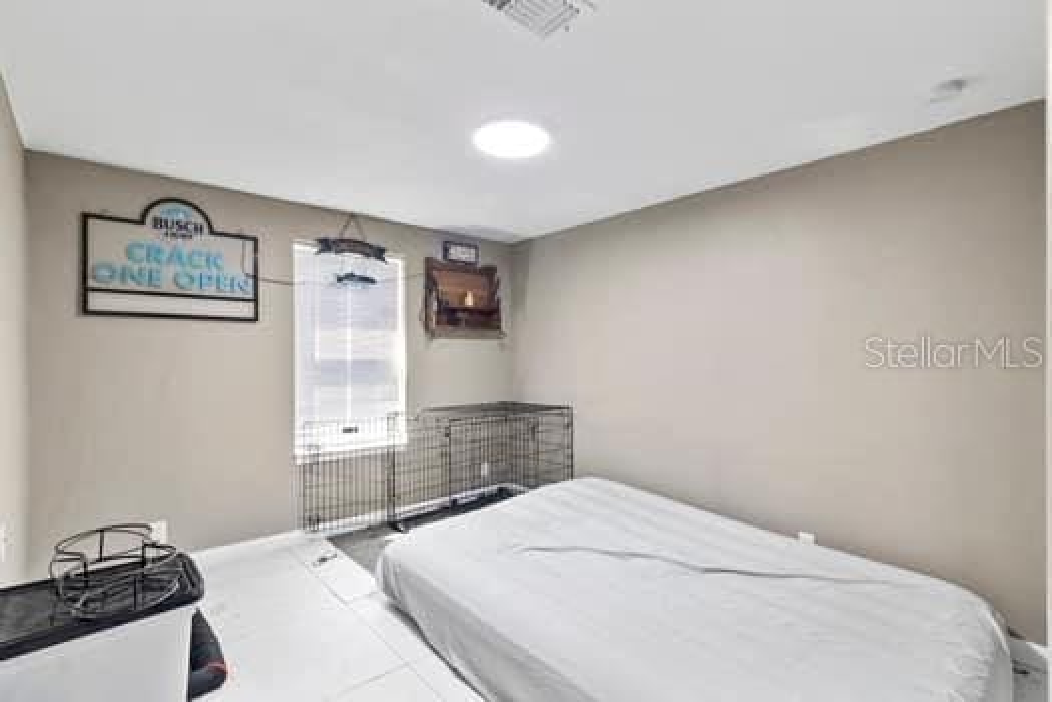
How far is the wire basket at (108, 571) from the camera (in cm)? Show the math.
Edge pixels: (48, 570), (183, 570)
True span ≈ 23.9 cm
Apparent span = 183 − 48 = 135 px
Focal length ≈ 500 px
Depth = focal length × true span ÷ apparent span = 500 × 23.9 ÷ 135 = 88.5 cm
